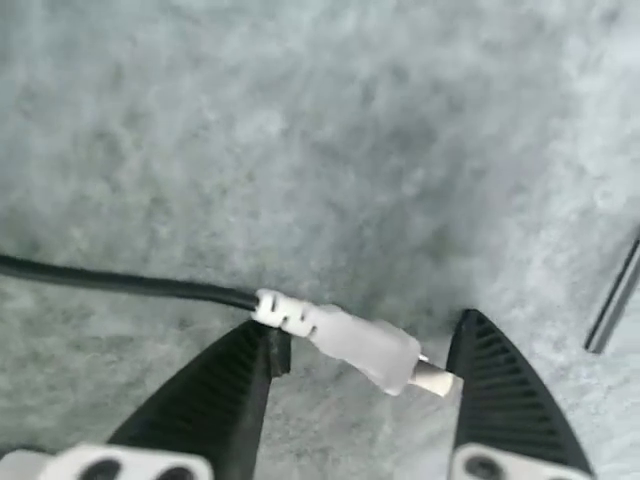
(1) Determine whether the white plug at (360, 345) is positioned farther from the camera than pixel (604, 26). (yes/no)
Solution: yes
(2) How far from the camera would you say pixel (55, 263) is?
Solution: ~0.094 m
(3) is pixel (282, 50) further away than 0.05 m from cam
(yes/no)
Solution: yes
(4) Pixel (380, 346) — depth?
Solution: ~0.118 m
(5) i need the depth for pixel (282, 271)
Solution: ~0.108 m
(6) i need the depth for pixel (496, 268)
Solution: ~0.122 m
